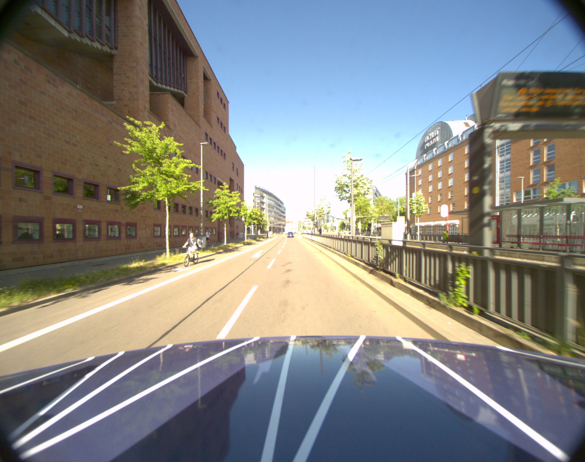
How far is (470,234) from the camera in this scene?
122 inches

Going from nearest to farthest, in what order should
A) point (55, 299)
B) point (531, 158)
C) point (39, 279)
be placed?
1. point (55, 299)
2. point (39, 279)
3. point (531, 158)

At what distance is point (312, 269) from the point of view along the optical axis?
29.4 ft

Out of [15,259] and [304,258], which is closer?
[15,259]

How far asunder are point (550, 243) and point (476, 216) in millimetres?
15093

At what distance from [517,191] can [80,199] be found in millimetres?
50618

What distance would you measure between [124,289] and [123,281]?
0.96 m

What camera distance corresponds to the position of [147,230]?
14065 mm

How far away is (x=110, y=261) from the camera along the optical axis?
444 inches

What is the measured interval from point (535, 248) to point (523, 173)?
1128 inches

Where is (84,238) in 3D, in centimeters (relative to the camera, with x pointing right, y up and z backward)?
(-1007, -23, -989)

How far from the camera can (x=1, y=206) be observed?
7104 mm

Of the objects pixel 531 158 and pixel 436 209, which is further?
pixel 436 209

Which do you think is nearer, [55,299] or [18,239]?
[55,299]

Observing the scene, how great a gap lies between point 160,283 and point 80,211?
653cm

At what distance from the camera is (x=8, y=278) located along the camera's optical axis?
727 cm

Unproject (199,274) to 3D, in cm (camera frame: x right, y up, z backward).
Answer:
(-399, -175, -870)

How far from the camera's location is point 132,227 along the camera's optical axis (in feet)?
41.9

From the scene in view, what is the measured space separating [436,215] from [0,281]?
205 feet

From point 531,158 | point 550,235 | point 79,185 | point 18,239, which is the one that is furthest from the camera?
point 531,158

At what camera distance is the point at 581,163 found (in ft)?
80.7

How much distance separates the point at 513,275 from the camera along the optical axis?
24.2ft

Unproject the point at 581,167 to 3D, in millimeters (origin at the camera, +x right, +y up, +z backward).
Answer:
(34560, 7842, -24650)
